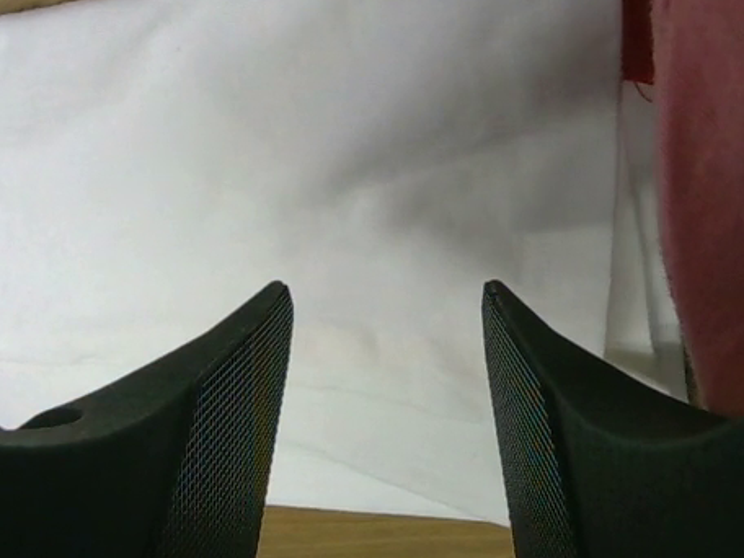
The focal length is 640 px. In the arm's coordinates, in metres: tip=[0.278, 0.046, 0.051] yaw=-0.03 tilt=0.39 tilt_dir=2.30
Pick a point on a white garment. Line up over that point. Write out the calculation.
White garment: at (366, 121)
Spot straight below the gripper: (424, 204)
Error right in the image ≈ -0.015 m
Error up in the image ≈ 0.025 m
Image right, in the arm's axes = (cos(yaw), sin(yaw)) = (cos(-0.03), sin(-0.03)) = (1.000, -0.030)
Image up, in the arm's axes = (-sin(yaw), cos(yaw)) = (0.030, 1.000)
Move = error right * image right + error up * image up = -0.015 * (1.000, -0.030) + 0.025 * (0.030, 1.000) = (-0.014, 0.025) m
New position = tip + move = (0.278, 0.046) + (-0.014, 0.025) = (0.264, 0.071) m
Length of the move = sqrt((-0.014)^2 + 0.025^2) = 0.029 m
Lined up before the move (within 0.02 m)? 0.029 >= 0.02, so no
